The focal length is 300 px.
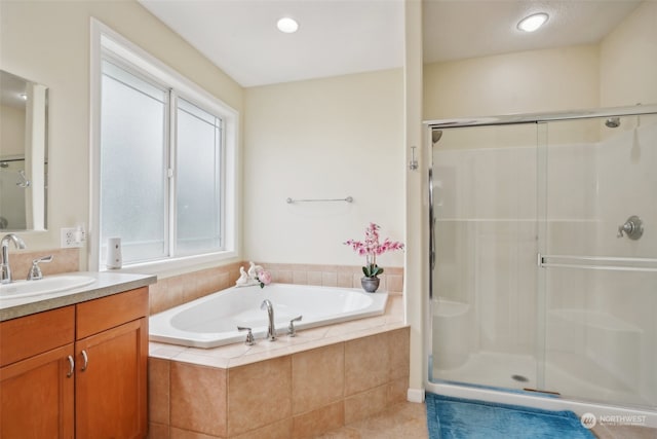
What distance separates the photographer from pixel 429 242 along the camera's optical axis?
2.00 metres

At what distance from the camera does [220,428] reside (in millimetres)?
1370

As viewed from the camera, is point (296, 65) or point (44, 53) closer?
point (44, 53)

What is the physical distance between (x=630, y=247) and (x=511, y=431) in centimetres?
138

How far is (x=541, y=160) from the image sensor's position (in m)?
2.13

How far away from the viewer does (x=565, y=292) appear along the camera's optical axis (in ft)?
7.02

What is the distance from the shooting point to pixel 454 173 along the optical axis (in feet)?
7.28

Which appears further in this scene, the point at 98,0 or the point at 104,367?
the point at 98,0

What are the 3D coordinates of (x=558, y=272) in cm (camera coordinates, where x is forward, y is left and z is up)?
(215, -163, -38)

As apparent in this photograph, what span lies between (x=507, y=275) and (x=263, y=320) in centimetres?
194

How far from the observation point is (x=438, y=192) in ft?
7.24

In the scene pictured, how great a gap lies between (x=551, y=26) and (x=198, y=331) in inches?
132

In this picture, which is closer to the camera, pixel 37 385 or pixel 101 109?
pixel 37 385

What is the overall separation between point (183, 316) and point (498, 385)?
2.20 metres

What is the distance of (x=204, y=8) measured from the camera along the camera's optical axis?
199 cm

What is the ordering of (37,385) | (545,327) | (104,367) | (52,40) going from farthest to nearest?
(545,327) → (52,40) → (104,367) → (37,385)

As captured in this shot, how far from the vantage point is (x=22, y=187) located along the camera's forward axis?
136cm

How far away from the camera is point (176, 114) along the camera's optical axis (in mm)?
2367

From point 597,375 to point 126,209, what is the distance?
332 centimetres

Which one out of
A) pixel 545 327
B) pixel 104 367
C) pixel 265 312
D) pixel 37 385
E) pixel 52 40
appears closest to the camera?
pixel 37 385

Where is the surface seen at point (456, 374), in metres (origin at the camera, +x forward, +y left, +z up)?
(2.12, -0.89, -1.08)

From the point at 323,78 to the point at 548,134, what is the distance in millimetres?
1910

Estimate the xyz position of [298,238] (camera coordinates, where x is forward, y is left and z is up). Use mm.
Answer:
(2951, 295, -180)
